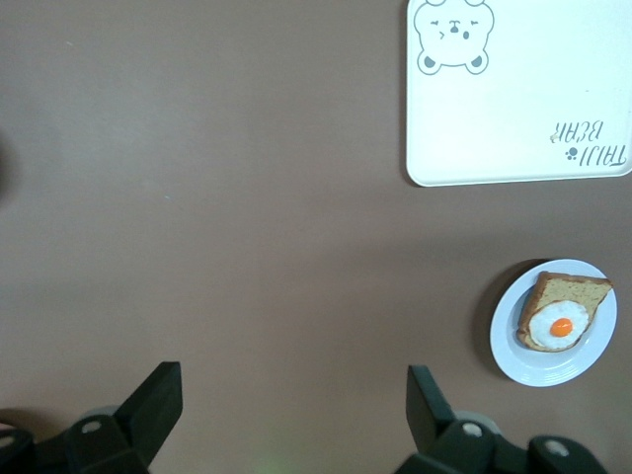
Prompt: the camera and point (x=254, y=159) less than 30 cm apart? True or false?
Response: false

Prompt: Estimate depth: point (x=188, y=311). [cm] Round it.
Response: 56 cm, roughly.

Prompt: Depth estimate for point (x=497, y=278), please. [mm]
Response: Looks like 616 mm.

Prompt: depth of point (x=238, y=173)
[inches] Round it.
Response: Estimated at 21 in.

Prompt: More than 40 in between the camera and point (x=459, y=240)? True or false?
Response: false

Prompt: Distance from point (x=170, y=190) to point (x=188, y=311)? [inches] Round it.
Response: Around 7 in.

